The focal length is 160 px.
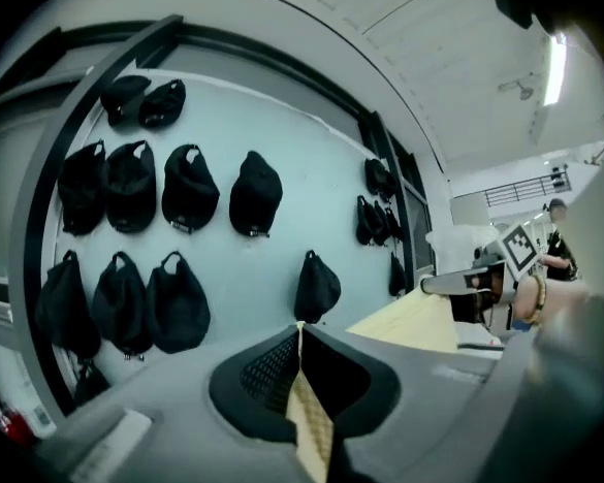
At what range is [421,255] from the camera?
53.61 inches

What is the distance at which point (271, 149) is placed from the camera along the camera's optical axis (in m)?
0.555

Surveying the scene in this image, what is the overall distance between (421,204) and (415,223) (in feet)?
1.313

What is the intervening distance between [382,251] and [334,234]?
1.450 ft

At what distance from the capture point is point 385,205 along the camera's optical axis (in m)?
1.019

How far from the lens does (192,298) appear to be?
303 mm

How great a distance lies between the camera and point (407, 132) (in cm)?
140.0

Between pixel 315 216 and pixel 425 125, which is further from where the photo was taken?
pixel 425 125

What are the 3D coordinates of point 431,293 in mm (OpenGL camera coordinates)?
(203, -81, -197)

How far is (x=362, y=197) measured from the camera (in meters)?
0.829

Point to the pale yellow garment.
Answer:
[312, 429]

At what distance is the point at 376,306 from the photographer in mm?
812

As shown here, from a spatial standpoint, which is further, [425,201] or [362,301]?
[425,201]

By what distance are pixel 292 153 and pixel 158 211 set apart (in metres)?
0.532

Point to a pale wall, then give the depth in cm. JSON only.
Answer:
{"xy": [285, 122], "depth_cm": 61.9}

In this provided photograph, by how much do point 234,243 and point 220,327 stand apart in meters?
0.250

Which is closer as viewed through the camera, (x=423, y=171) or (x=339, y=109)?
(x=339, y=109)

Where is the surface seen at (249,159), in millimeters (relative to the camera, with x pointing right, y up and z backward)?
(-148, 233, -402)

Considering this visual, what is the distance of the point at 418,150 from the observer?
1.657 meters
